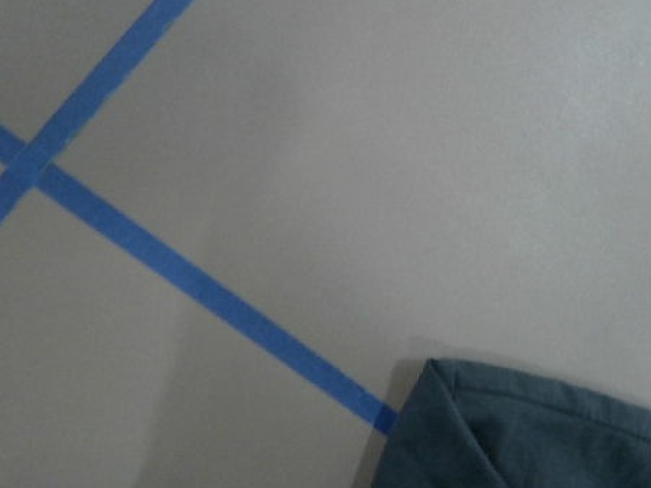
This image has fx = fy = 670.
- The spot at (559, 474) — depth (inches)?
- approx. 10.9 in
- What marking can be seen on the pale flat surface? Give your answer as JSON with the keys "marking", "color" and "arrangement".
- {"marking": "strips of tape", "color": "blue", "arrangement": "two strips crossing each other"}
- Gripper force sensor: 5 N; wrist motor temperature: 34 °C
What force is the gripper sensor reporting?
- The gripper force sensor reports 5 N.
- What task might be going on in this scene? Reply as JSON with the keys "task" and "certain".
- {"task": "possibly handling or folding a piece of cloth on a flat surface", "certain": false}
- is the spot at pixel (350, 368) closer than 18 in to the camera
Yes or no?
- yes
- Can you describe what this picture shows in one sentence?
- A dark blue-green piece of fabric lies at the lower right of a plain greyish surface, which is marked with two crossing strips of blue tape.
